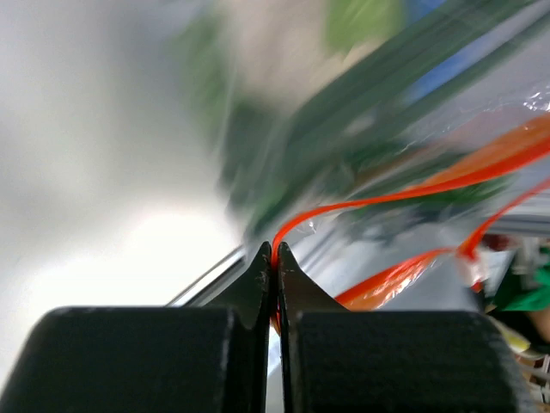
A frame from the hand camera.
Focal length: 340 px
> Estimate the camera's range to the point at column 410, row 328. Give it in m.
0.034
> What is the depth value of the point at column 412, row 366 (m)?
0.031
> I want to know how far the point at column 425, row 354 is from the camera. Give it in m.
0.032
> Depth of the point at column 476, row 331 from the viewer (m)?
0.033
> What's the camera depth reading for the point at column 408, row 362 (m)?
0.031
